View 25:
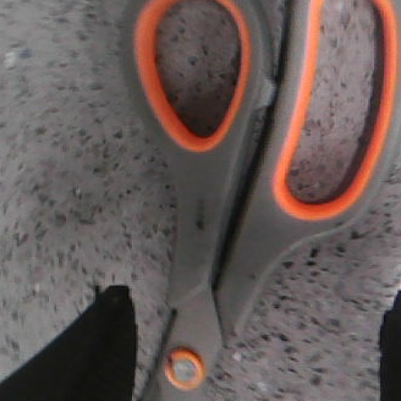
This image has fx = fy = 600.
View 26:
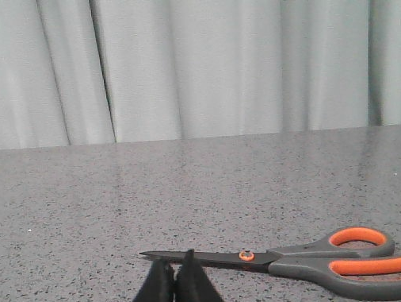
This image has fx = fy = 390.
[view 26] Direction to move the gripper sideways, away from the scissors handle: left.
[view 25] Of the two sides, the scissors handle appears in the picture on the right.
